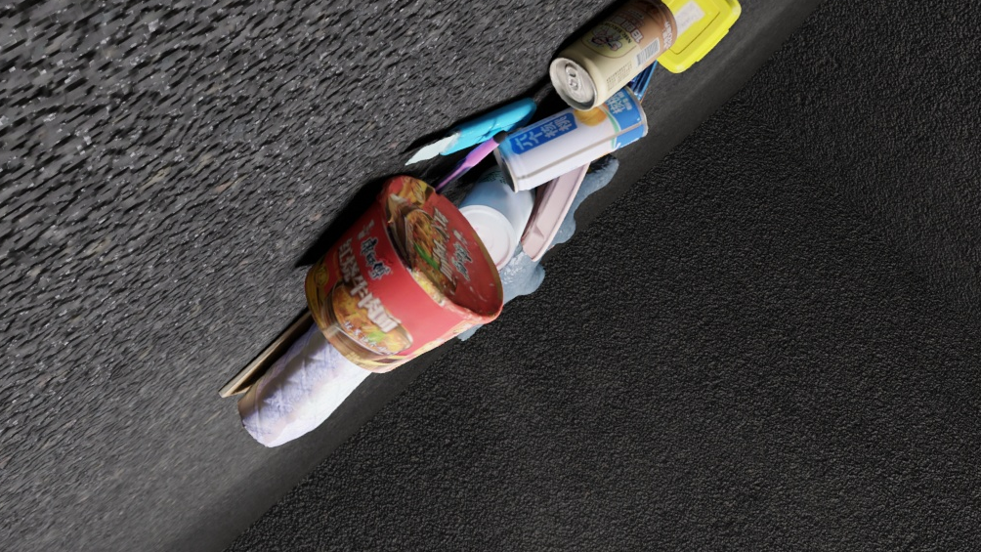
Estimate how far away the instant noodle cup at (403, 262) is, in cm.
72.1
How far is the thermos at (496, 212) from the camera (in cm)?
87.9
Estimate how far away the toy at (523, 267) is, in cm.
128.6
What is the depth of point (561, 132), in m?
0.794
